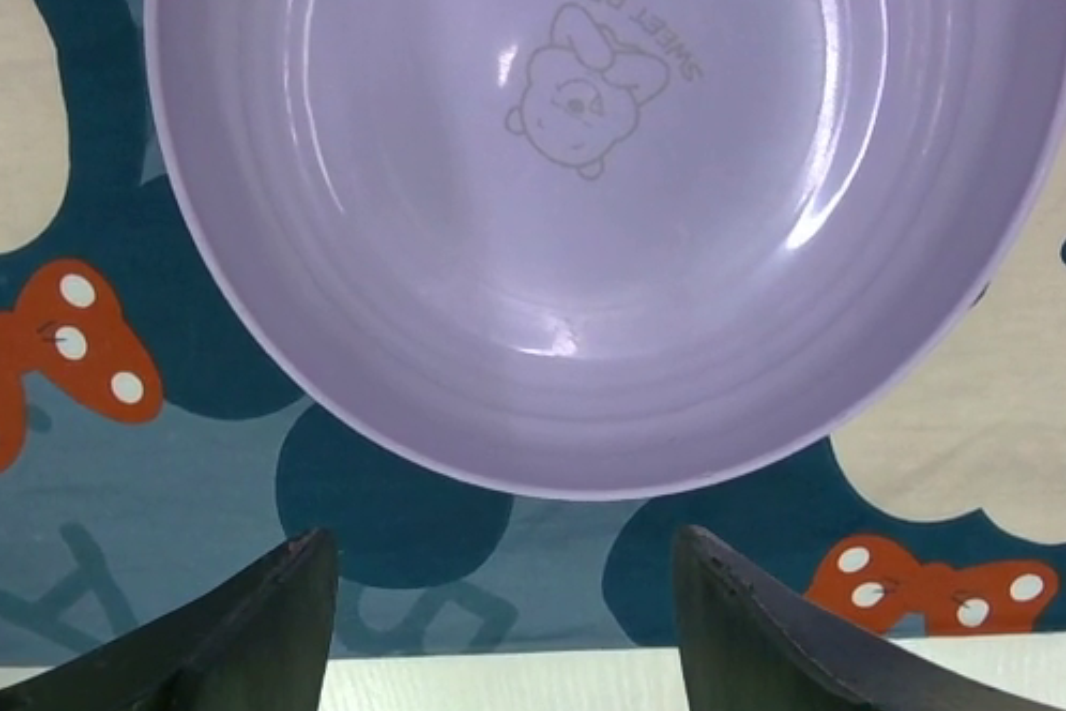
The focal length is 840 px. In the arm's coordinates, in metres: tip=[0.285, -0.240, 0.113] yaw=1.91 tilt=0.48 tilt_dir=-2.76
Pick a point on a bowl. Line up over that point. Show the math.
Bowl: pixel (613, 183)
Going straight down, the gripper lands at: (511, 390)
Error right in the picture: about 0.026 m
Error up in the picture: about 0.055 m
Picture right, in the arm's axes = (cos(yaw), sin(yaw)) = (cos(1.91), sin(1.91)) = (-0.333, 0.943)
Picture up, in the arm's axes = (-sin(yaw), cos(yaw)) = (-0.943, -0.333)
Move = error right * picture right + error up * picture up = 0.026 * (-0.333, 0.943) + 0.055 * (-0.943, -0.333) = (-0.061, 0.006) m
New position = tip + move = (0.285, -0.240) + (-0.061, 0.006) = (0.224, -0.234) m
Length of the move = sqrt((-0.061)^2 + 0.006^2) = 0.061 m
Already lined up (within 0.02 m)? 0.061 >= 0.02, so no
